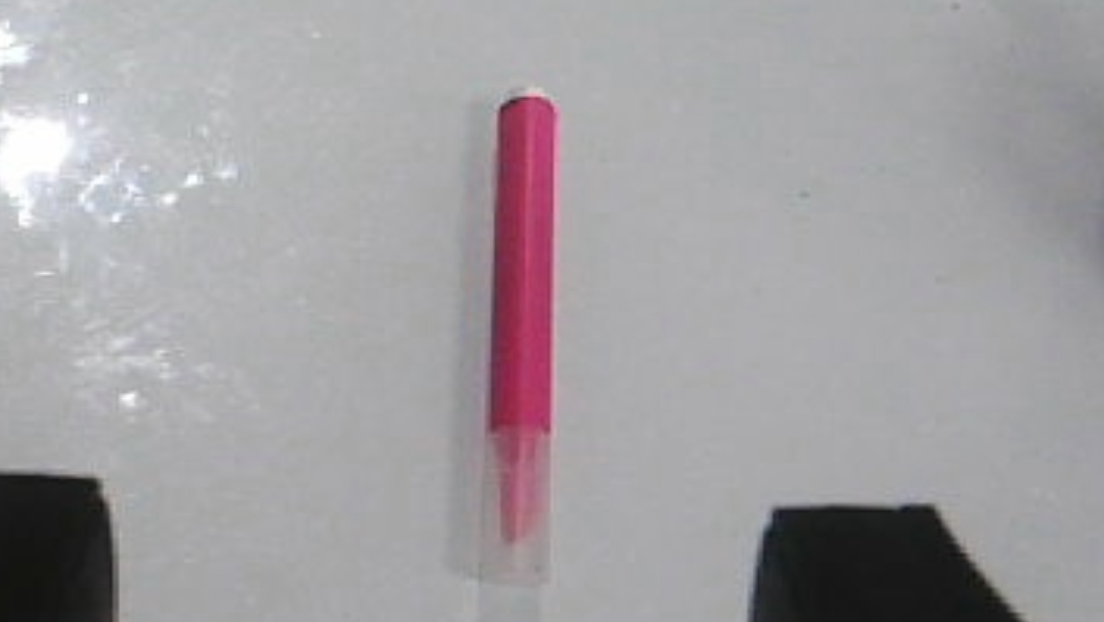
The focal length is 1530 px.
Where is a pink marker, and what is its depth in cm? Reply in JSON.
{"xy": [526, 126], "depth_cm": 39.8}
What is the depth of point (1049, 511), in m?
0.400
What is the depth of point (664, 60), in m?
0.437
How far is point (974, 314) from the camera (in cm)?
42.1
